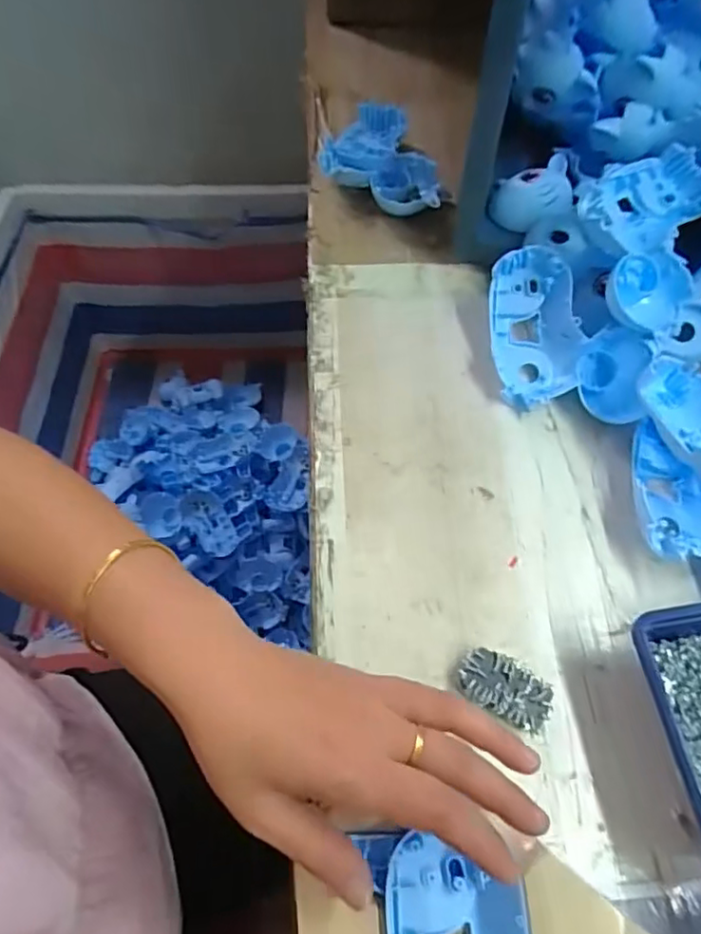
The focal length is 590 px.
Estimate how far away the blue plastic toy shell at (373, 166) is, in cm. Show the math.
Endpoints: (316, 162), (434, 162)
Actual span ~ 11.7 cm
Apparent span = 434 - 316 = 118 px
Distance = focal length * actual span / apparent span = 590 * 11.7 / 118 = 58.5 cm
